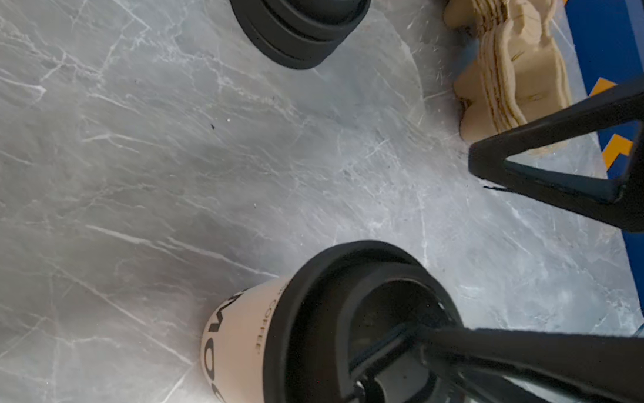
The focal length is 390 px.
Camera distance of the spot at (423,172)? Reply in plain English.
The spot at (423,172) has a depth from the camera of 14.1 in.

Figure out whether the spot at (360,62) or the spot at (92,289) is nearer the camera. Reply in plain English.
Measured from the camera, the closer of the spot at (92,289) and the spot at (360,62) is the spot at (92,289).

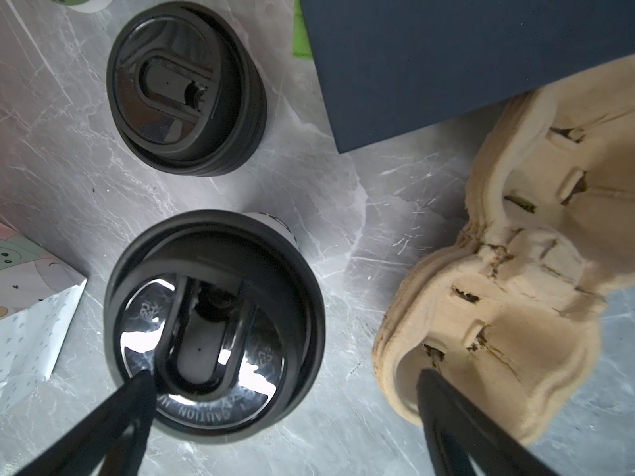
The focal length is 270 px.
Camera distance of the spot at (36,29)? Reply in plain English.
The spot at (36,29) has a depth from the camera of 6.6 in.

Figure out whether the spot at (369,166) or the spot at (389,393) is nearer the camera. Reply in plain English.
Measured from the camera, the closer of the spot at (389,393) and the spot at (369,166) is the spot at (389,393).

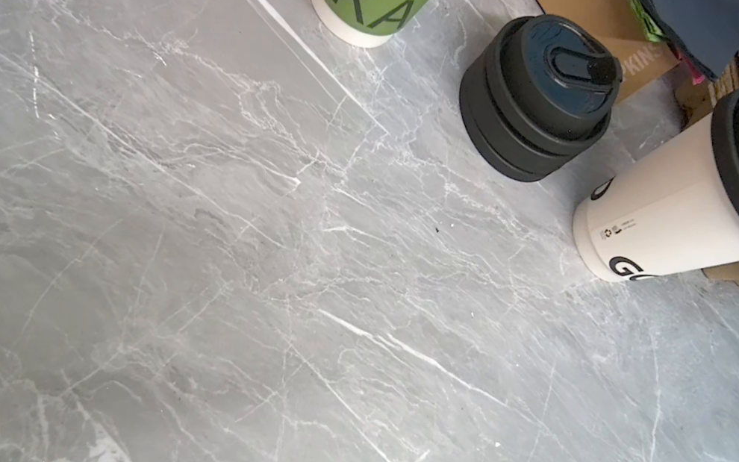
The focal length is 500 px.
Camera distance of the spot at (534,148)? Reply in plain English.
The spot at (534,148) has a depth from the camera of 12.7 in.

Figure out whether the spot at (298,391) or the spot at (371,198) is nearer the camera. Reply in plain English.
Measured from the camera, the closer of the spot at (371,198) and the spot at (298,391) is the spot at (298,391).

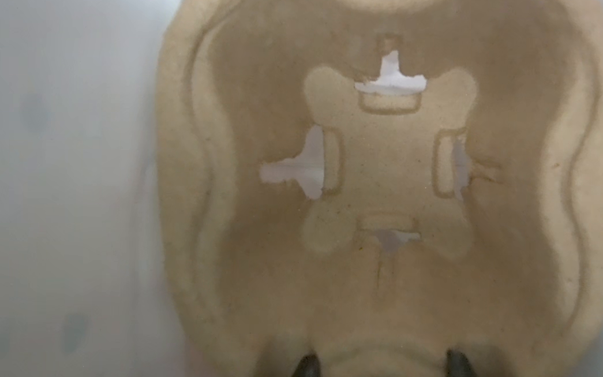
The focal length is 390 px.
Camera distance of the spot at (532,18)? Reply in plain English.
The spot at (532,18) has a depth from the camera of 3.0 in.

Figure out whether the spot at (493,167) or the spot at (558,274) is nearer the camera. Reply in plain English.
Measured from the camera, the closer of the spot at (558,274) and the spot at (493,167) is the spot at (558,274).

